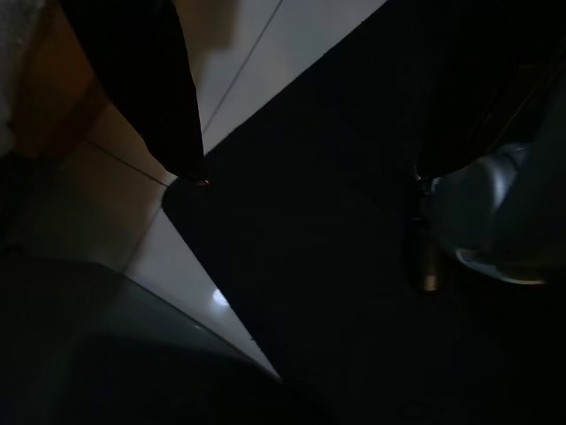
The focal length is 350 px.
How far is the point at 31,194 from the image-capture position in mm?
803

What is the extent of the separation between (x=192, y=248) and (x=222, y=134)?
234mm

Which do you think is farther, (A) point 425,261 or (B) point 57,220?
(B) point 57,220

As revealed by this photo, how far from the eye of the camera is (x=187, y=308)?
666 millimetres

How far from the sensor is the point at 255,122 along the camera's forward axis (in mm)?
689

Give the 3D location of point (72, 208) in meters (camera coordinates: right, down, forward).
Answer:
(-0.495, -0.029, 0.814)

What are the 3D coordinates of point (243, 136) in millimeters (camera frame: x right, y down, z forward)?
(-80, -165, 691)

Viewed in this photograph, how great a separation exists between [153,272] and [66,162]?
36.0 cm

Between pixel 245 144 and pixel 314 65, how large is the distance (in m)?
0.204

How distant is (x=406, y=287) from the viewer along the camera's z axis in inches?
22.77

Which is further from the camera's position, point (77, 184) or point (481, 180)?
point (77, 184)

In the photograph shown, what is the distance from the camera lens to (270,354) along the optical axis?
62.4 cm

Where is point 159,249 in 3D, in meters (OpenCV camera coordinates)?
(-0.250, 0.057, 0.704)

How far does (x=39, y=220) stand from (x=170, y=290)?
16.69 inches

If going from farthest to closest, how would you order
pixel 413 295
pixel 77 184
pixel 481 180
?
pixel 77 184
pixel 413 295
pixel 481 180

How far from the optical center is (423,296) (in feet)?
1.862

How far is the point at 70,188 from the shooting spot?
2.689ft

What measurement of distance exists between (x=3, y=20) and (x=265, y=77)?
0.413 metres

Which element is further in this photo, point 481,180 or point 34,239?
point 34,239

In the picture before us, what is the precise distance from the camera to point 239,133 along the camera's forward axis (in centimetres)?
69.4

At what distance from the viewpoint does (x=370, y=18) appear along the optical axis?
2.182 feet

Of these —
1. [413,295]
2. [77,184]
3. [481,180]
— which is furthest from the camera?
[77,184]

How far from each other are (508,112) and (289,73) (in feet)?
2.196
